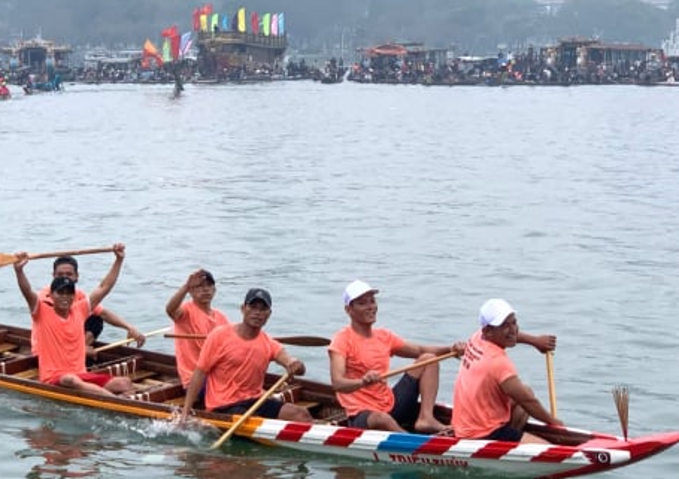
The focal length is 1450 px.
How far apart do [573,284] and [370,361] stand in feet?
36.8

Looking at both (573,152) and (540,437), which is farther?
(573,152)

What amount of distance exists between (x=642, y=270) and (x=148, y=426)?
12920mm

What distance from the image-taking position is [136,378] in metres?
15.0

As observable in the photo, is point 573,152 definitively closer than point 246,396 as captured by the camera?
No

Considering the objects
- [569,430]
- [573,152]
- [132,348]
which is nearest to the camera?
[569,430]

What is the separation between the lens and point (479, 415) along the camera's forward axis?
461 inches

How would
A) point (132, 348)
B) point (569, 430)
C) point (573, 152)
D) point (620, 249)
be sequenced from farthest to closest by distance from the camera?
point (573, 152), point (620, 249), point (132, 348), point (569, 430)

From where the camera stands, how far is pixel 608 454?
1119cm

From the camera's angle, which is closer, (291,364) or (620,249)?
(291,364)

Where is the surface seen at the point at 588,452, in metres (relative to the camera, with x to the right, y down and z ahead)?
(1.92, 1.65, 11.28)

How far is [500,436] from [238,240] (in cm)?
1676

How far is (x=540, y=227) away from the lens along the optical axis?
29.7 metres

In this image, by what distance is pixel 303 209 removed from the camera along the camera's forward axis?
33000 mm

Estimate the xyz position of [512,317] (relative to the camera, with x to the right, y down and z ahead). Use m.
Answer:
(1.32, 0.59, 11.12)

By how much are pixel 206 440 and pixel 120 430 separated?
1.11 metres

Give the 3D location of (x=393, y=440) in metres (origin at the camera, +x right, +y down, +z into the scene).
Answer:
(0.45, 1.67, 12.06)

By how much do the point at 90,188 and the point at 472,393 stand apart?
89.6ft

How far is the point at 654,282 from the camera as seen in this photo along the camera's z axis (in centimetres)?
2311

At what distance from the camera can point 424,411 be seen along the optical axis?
40.8 ft

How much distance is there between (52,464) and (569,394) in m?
5.97

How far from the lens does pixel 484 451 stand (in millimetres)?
11628

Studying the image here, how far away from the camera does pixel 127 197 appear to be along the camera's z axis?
117ft
